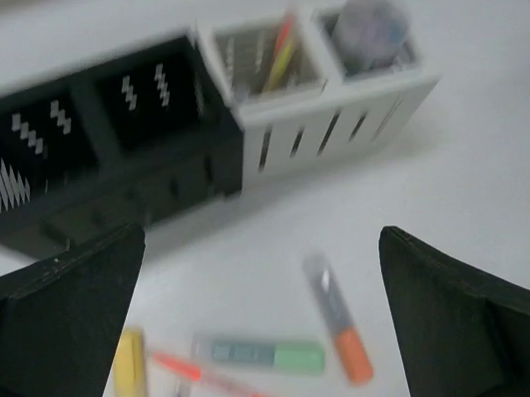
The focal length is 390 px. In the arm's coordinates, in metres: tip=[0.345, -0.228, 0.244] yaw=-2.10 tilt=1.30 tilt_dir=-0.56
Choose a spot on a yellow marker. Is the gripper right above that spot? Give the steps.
Yellow marker: pixel (130, 381)
Where the gripper would land: (237, 305)
Error right in the image: about -0.086 m
Error up in the image: about -0.064 m
Image right, in the arm's axes = (cos(yaw), sin(yaw)) = (cos(-2.10), sin(-2.10)) = (-0.505, -0.863)
Image up, in the arm's axes = (-sin(yaw), cos(yaw)) = (0.863, -0.505)
Move = error right * image right + error up * image up = -0.086 * (-0.505, -0.863) + (-0.064) * (0.863, -0.505) = (-0.012, 0.107) m
Goal = tip + move = (0.345, -0.228) + (-0.012, 0.107) = (0.333, -0.121) m
Length of the move = sqrt((-0.012)^2 + 0.107^2) = 0.108 m
Lined up (within 0.02 m)? 0.108 >= 0.02, so no
